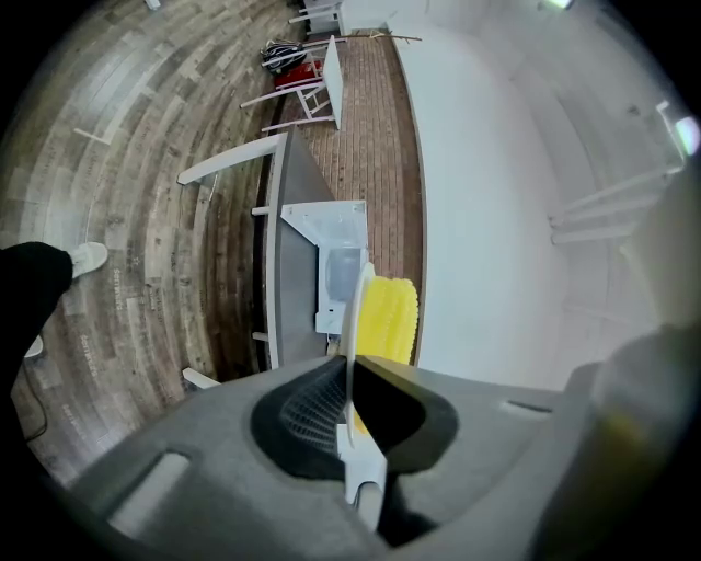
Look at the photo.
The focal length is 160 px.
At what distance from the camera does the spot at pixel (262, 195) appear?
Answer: 1.344 metres
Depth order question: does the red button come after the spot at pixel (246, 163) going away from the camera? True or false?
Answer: not in this picture
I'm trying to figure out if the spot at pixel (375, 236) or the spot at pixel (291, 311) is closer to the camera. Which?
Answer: the spot at pixel (291, 311)
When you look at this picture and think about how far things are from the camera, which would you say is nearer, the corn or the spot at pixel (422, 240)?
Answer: the corn
